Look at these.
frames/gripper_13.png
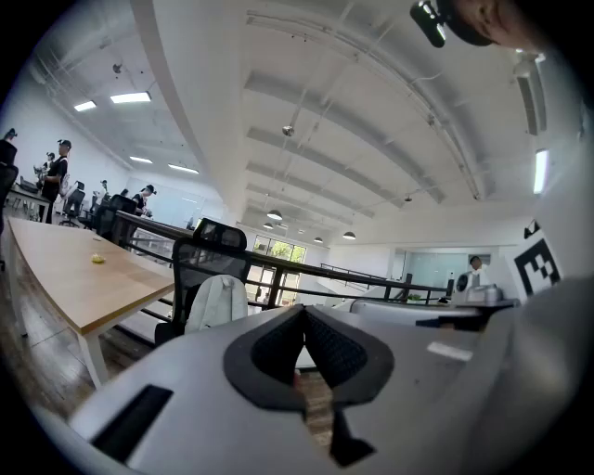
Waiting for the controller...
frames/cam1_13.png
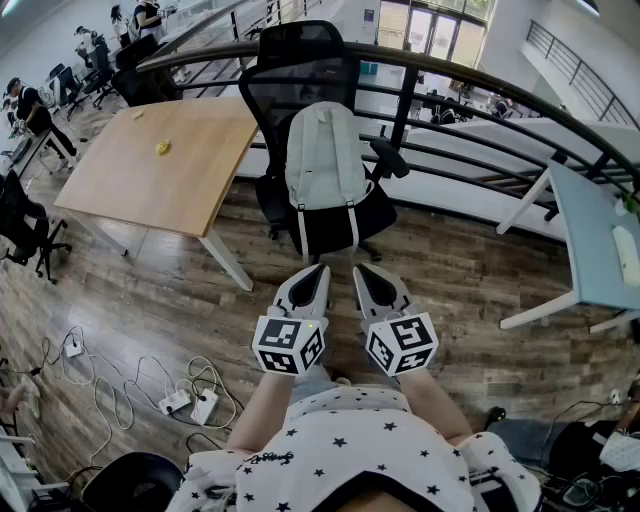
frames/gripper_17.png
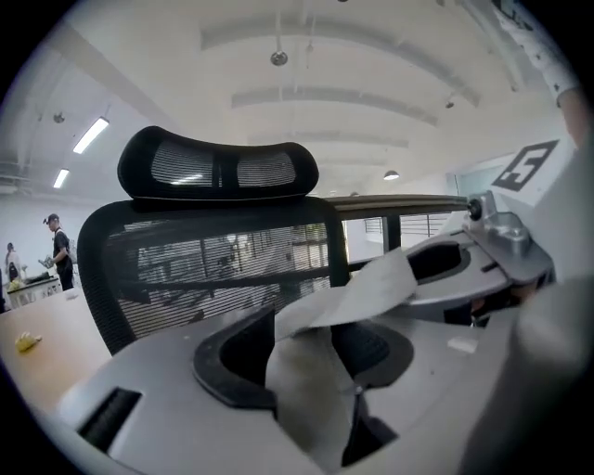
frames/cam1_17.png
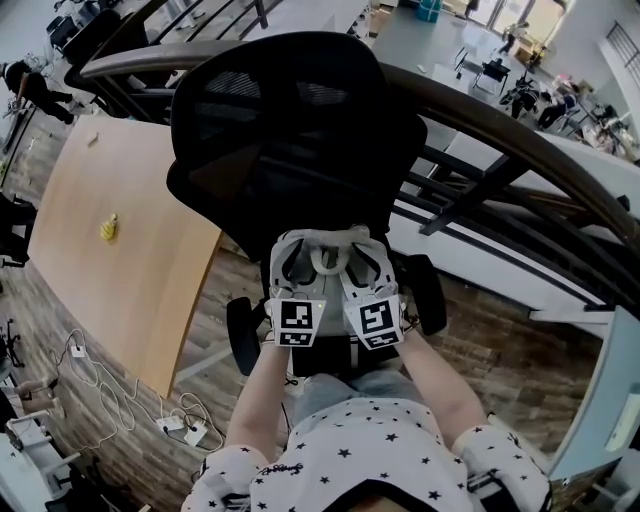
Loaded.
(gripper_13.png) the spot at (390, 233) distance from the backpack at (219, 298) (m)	5.9
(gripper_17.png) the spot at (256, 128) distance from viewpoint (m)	3.0
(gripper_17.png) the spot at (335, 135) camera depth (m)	3.6
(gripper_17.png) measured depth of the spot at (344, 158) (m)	4.8
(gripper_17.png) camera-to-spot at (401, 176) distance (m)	4.5
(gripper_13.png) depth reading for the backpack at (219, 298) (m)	0.6
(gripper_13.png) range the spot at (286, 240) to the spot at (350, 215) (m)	3.1
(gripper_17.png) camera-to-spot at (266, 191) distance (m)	0.3
